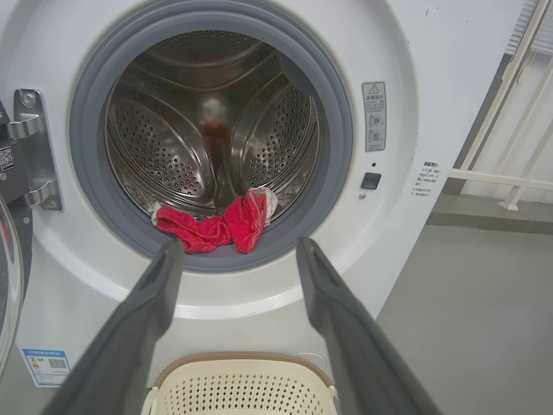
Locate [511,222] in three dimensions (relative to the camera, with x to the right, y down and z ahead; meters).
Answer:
(1.028, 0.066, 1.377)

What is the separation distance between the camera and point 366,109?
0.341 metres

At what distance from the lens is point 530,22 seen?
108.0 centimetres

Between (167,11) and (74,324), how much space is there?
43.1 centimetres

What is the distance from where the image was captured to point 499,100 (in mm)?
1232

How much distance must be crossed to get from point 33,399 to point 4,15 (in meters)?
0.599

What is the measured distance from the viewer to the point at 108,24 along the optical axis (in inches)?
9.57

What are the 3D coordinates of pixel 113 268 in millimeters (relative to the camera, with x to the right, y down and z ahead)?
(-225, 86, 379)

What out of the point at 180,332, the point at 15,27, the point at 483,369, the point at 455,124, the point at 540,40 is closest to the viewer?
the point at 15,27

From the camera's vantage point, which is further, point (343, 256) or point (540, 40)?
point (540, 40)

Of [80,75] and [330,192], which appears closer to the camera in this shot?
[80,75]

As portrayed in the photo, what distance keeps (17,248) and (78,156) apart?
0.515 ft

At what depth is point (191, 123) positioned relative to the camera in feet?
2.148

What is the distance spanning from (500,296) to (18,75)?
1.300 m

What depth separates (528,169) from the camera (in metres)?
1.378

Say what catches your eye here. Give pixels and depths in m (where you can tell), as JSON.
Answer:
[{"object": "grey rubber ring", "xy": [95, 170]}, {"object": "clothes", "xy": [215, 225], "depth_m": 0.465}]

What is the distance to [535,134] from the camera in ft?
4.340

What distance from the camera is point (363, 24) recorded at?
0.290 m
